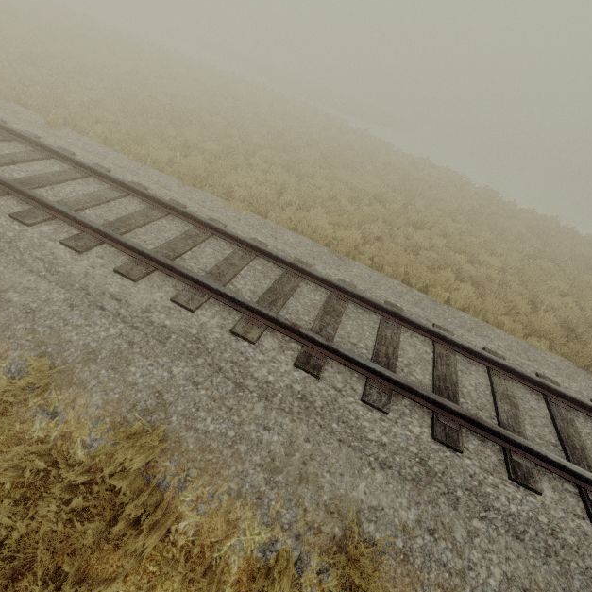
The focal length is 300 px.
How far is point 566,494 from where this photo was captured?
12.5 feet

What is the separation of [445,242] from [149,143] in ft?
34.4

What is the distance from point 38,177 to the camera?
563 cm

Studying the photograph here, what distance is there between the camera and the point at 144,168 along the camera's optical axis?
7695 mm

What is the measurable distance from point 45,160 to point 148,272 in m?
4.21

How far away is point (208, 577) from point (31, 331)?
325 centimetres

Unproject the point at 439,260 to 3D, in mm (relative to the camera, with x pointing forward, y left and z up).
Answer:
(9152, -4336, 1085)

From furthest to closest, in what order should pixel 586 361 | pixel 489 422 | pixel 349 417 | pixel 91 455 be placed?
pixel 586 361
pixel 489 422
pixel 349 417
pixel 91 455

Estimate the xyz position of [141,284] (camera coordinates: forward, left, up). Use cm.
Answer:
(441, 227, 17)

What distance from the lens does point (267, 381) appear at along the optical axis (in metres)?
3.85

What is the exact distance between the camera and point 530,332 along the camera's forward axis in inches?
302

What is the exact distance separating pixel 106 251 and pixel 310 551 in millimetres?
4777

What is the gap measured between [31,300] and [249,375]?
2952 mm

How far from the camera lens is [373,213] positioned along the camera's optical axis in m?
10.7

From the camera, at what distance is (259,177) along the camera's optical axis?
9660mm

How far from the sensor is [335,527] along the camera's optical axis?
2978 mm

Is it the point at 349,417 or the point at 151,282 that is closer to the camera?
the point at 349,417

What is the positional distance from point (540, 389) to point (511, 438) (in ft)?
5.93

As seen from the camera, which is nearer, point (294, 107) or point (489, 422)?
point (489, 422)

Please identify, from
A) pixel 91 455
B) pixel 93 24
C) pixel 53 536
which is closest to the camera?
pixel 53 536

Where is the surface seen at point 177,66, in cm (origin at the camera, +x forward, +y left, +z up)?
(2184, 856, 1663)

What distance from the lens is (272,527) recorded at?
2.90 metres
